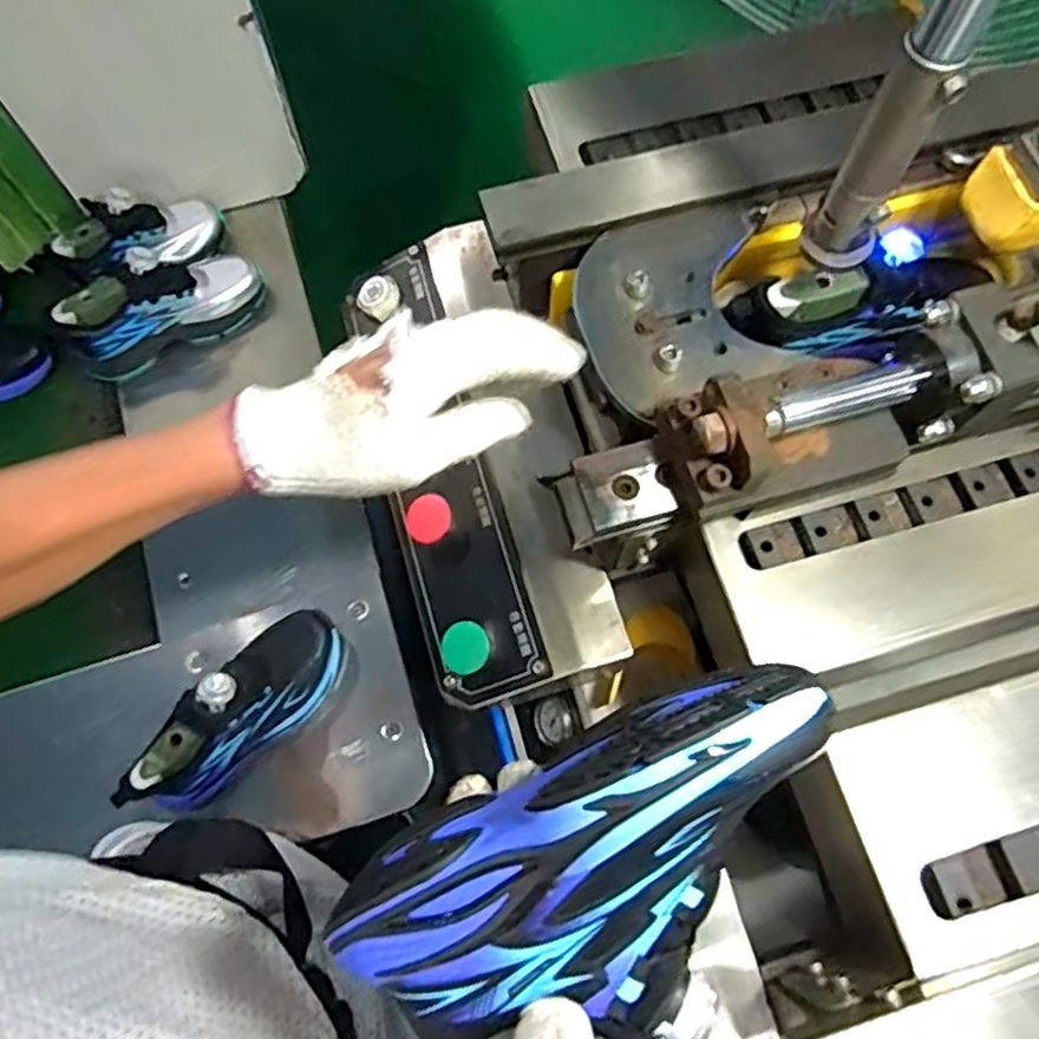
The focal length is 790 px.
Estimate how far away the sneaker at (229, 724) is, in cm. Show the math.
Edge pixels: (118, 808), (338, 629)
True span across the line of sight ~ 26.5 cm
Apparent span = sqrt((338 - 118)**2 + (808 - 629)**2) = 284 px
Depth = focal length * true span / apparent span = 790 * 26.5 / 284 = 73.7 cm
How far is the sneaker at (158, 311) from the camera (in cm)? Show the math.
Edge pixels: (69, 348), (256, 266)
True span across the line of sight ~ 23.1 cm
Apparent span = sqrt((256 - 69)**2 + (348 - 266)**2) = 204 px
Depth = focal length * true span / apparent span = 790 * 23.1 / 204 = 89.5 cm
